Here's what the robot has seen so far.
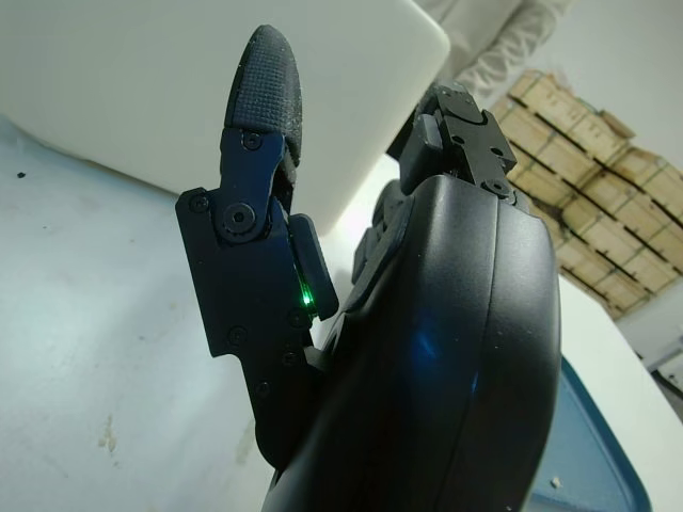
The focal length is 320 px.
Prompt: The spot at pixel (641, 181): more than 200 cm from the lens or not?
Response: Yes

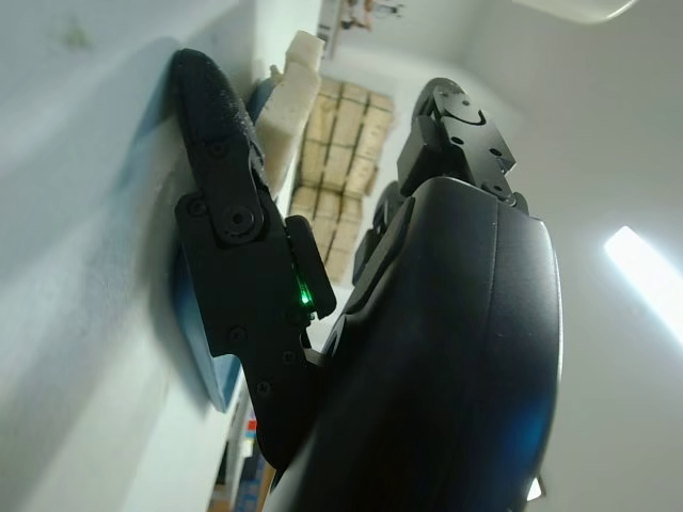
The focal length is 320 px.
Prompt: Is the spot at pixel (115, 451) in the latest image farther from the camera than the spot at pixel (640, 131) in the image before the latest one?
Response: No

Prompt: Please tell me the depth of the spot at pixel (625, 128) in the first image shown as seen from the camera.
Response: Approx. 288 cm

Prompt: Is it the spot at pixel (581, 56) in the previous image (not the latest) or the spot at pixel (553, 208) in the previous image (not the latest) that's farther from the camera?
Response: The spot at pixel (553, 208) in the previous image (not the latest)

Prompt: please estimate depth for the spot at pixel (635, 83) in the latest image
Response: Approx. 211 cm

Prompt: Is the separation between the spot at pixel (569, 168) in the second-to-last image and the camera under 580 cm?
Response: Yes

